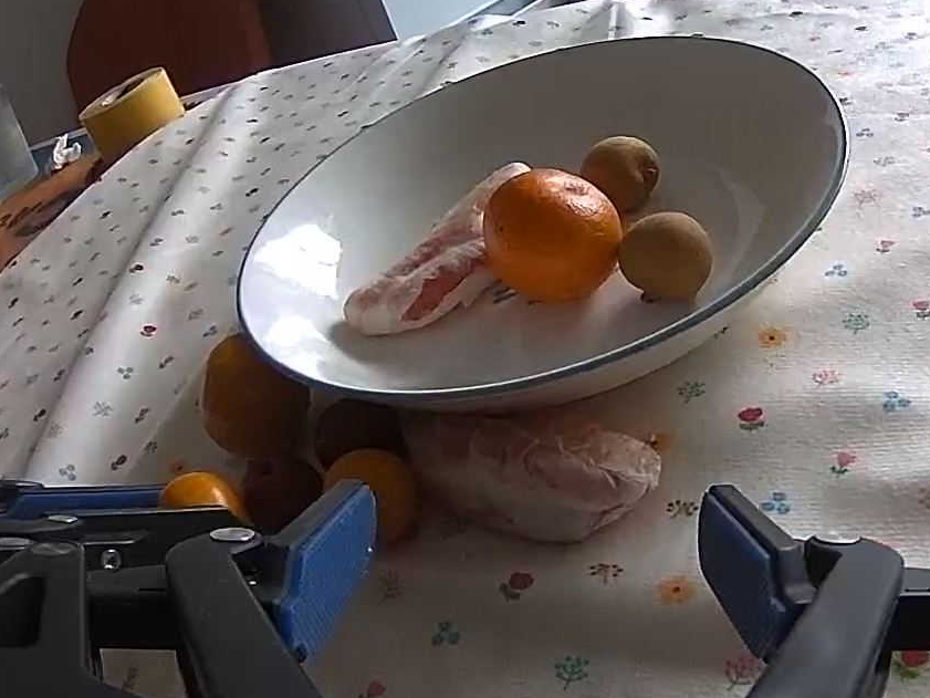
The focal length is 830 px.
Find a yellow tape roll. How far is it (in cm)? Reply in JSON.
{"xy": [145, 101], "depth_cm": 57.5}
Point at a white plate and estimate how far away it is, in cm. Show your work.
Position in the image: (746, 136)
Opposite edges: (245, 331), (844, 131)
Span in the image = sqrt((844 - 245)**2 + (331 - 131)**2) = 632 px
True span ~ 19.1 cm
Distance from the camera = focal length * true span / span in the image = 830 * 19.1 / 632 = 25.1 cm
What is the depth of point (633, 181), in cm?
28.0
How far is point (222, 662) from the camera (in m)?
0.065
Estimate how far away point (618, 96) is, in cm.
32.8
